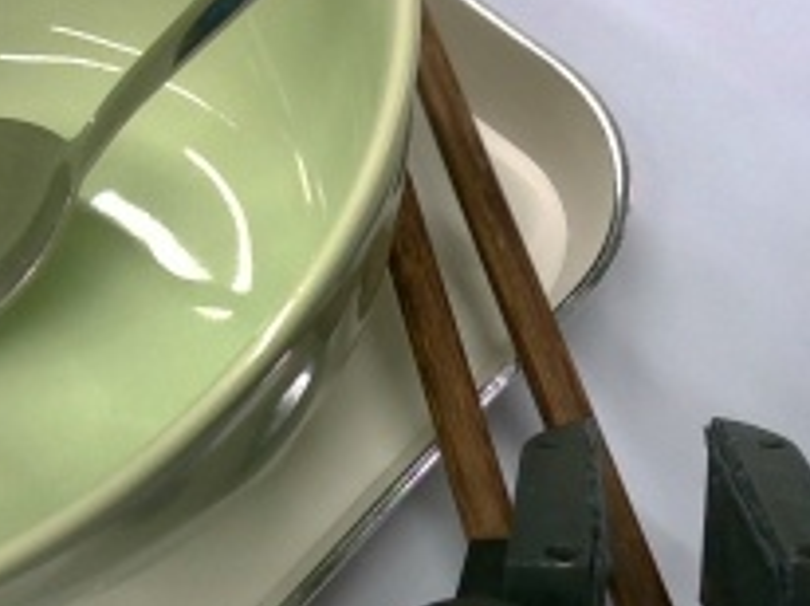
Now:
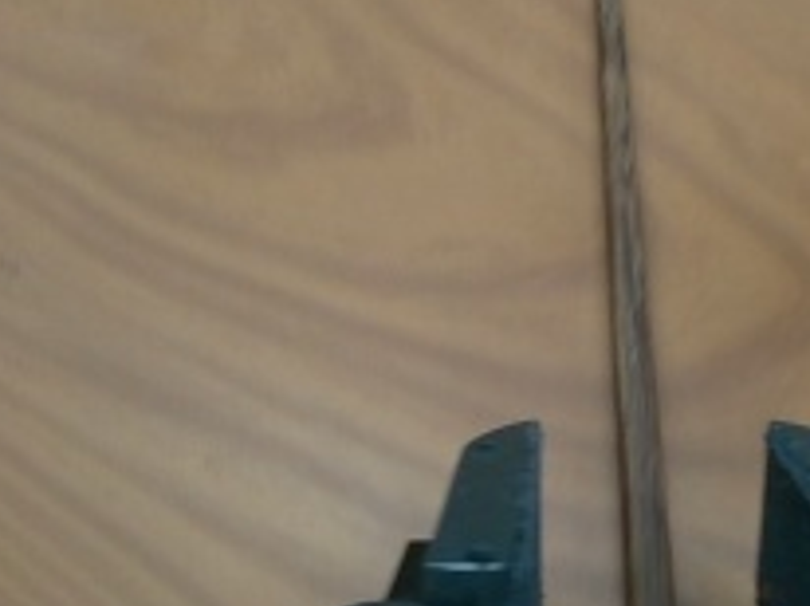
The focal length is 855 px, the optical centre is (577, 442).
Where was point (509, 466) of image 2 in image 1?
on the gripper
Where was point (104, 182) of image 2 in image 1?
out of view
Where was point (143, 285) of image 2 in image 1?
out of view
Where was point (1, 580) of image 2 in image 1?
out of view
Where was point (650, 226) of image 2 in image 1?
out of view
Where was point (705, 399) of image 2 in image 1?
out of view
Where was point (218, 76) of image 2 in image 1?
out of view
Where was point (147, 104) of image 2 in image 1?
out of view
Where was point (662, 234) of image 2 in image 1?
out of view
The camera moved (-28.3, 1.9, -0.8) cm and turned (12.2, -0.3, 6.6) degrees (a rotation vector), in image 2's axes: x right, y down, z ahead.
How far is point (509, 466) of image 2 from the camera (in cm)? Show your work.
Match in image 1: it moves with the camera, so can't triangulate
Depth by eye ≈ 9.2 cm
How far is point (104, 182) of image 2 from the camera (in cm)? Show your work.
Match in image 1: out of view, so can't triangulate
Depth by eye ≈ 16.4 cm
